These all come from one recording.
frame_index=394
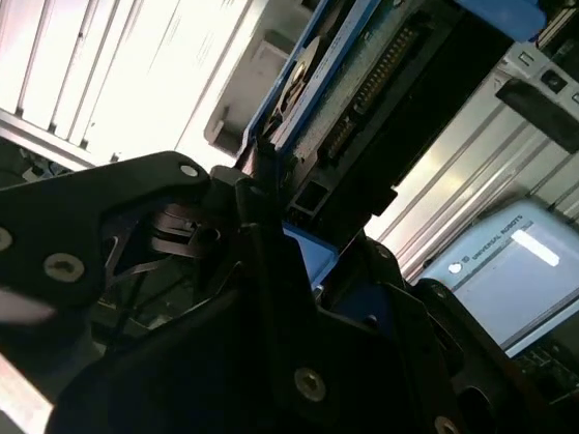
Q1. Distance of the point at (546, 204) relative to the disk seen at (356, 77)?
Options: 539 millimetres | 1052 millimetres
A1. 539 millimetres

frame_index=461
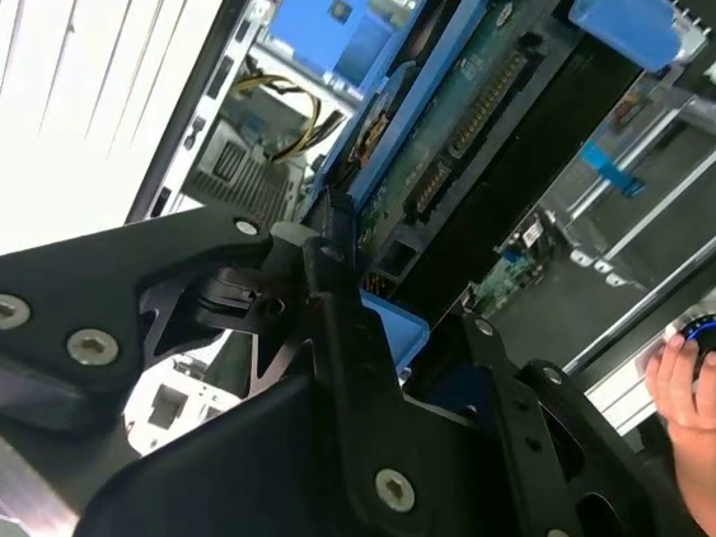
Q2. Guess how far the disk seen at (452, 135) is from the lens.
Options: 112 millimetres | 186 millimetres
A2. 112 millimetres

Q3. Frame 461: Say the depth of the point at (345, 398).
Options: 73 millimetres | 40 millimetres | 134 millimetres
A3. 73 millimetres

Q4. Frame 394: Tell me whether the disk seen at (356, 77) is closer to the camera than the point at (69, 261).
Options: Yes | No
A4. No

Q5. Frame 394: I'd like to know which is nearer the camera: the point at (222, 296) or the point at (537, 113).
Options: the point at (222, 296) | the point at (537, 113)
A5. the point at (222, 296)

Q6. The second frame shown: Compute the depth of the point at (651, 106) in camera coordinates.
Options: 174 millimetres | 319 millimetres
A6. 319 millimetres

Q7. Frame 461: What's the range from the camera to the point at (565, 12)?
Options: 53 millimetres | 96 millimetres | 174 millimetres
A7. 96 millimetres

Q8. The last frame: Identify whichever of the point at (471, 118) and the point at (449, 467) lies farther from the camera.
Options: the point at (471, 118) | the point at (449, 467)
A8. the point at (471, 118)

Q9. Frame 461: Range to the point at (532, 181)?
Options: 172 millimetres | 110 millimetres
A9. 110 millimetres

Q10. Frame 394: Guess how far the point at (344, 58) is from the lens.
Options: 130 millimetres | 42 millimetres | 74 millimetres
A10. 130 millimetres

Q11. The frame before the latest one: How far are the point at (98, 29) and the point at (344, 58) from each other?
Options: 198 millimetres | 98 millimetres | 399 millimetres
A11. 399 millimetres

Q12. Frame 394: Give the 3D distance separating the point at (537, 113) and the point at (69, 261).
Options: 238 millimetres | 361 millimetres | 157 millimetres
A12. 361 millimetres

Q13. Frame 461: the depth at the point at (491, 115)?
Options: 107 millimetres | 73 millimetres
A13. 107 millimetres

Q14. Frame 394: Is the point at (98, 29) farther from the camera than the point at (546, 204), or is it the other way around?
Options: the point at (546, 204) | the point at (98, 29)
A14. the point at (546, 204)

